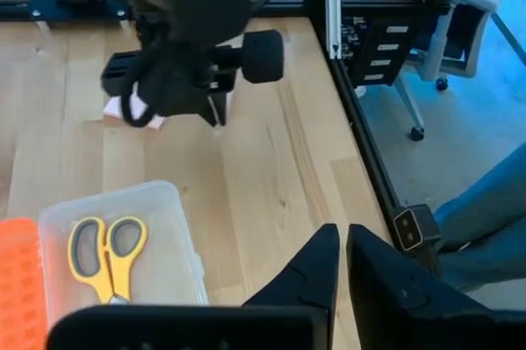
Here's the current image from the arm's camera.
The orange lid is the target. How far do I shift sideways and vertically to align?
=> Left 308 mm / down 146 mm
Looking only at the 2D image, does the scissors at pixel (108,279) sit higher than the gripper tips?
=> No
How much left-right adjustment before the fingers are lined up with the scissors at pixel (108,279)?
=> Left 216 mm
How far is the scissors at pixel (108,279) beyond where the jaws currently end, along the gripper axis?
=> 190 mm
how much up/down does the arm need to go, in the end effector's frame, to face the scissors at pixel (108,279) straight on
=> Down 153 mm
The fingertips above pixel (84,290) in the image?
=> Yes
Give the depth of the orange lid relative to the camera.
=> 330 mm
